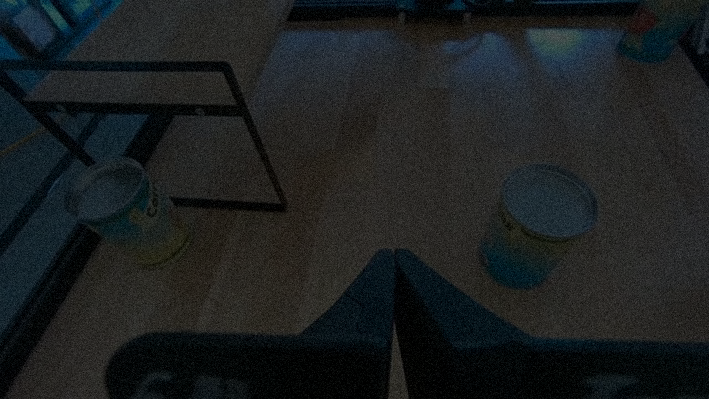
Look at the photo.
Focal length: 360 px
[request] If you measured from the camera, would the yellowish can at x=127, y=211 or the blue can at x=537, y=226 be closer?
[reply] The blue can
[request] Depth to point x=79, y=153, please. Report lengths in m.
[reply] 0.36 m
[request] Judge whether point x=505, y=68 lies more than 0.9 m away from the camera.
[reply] Nope
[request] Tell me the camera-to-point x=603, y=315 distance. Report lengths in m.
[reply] 0.31 m
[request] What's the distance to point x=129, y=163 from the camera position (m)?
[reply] 0.32 m
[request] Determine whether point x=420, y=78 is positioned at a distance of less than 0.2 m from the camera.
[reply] Nope
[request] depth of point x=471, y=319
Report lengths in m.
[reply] 0.06 m
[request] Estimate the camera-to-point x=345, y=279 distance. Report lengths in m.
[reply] 0.35 m
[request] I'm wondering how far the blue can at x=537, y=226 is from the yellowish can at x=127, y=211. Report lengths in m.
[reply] 0.33 m
